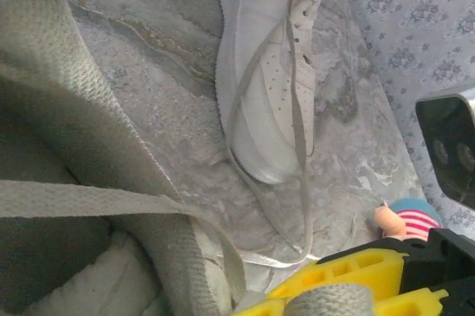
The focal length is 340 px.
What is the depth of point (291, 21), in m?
0.260
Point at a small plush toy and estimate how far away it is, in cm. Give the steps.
Pixel: (408, 219)
Edge pixels: (374, 216), (441, 221)
Size in the image = sqrt((441 - 374)^2 + (221 - 216)^2) = 67 px
Actual size: about 8.8 cm
Depth = focal length * actual size / size in the image = 340 * 8.8 / 67 = 44.7 cm
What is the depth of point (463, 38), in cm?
60.2
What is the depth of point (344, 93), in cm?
48.6
